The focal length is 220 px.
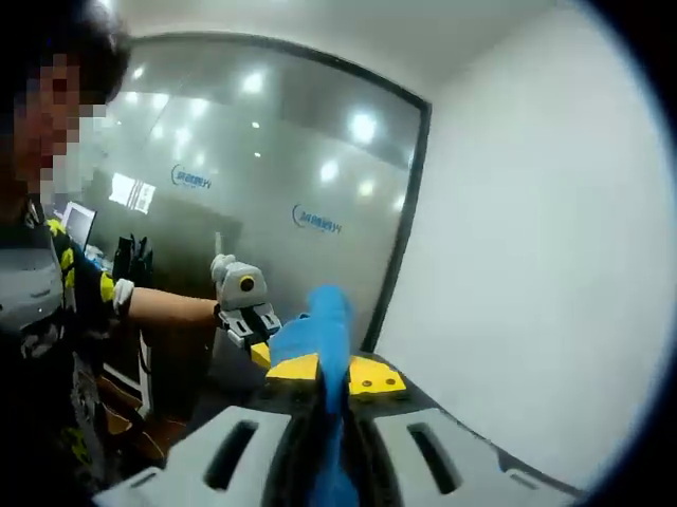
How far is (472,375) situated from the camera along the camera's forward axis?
507 millimetres

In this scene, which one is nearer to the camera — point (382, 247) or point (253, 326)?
point (253, 326)

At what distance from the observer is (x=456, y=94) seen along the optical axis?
3.009 feet

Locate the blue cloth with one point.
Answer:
(323,327)

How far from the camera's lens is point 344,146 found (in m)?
1.059

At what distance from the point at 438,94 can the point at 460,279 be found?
1.264 m

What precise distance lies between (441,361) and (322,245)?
71.7cm

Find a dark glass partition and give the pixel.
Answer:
[276,190]

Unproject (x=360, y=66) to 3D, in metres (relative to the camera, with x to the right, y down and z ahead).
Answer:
(0.148, -1.177, 1.030)

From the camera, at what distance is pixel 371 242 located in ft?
3.652

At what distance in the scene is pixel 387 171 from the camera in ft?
3.710

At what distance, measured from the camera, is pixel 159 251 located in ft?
2.706

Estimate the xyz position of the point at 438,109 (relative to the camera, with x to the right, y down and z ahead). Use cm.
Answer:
(64.5, -91.4, 109.3)

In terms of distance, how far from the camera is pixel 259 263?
97.4 cm

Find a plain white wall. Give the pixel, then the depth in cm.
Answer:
(528, 244), 46.2 cm

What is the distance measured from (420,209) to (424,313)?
0.536 meters

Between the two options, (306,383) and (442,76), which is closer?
(306,383)

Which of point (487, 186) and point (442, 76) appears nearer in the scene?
point (487, 186)

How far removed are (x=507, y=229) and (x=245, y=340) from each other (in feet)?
2.434

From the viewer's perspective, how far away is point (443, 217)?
886mm
